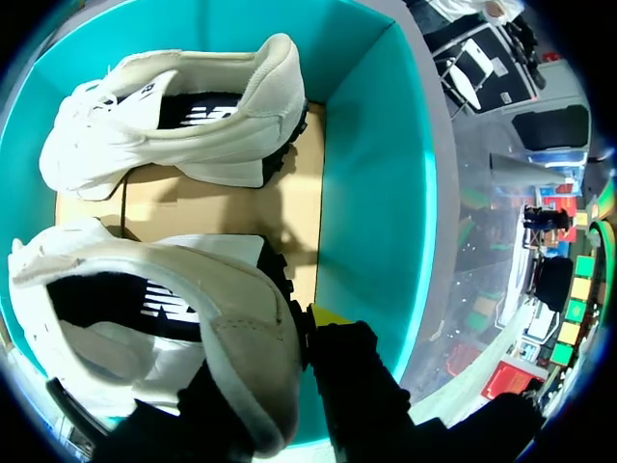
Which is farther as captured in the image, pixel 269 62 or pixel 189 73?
pixel 189 73

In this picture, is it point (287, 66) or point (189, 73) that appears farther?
point (189, 73)

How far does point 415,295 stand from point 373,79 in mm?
146

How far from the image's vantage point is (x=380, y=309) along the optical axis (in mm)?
108

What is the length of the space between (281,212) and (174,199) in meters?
0.107

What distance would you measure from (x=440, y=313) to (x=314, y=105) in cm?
40.0

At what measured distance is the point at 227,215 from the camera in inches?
7.25

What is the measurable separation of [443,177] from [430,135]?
10.45 inches

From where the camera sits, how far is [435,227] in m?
0.082

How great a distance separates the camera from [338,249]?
16.6cm

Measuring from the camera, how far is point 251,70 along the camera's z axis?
10.3 cm

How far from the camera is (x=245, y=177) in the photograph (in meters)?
0.166

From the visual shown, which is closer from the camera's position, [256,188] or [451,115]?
[256,188]

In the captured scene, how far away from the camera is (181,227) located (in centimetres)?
17.2

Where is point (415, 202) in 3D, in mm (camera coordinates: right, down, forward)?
(56, -14, 88)

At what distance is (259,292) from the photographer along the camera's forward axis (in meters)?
0.081

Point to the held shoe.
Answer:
(145, 280)

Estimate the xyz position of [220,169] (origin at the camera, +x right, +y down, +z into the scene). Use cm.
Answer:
(-6.7, -5.1, 15.5)
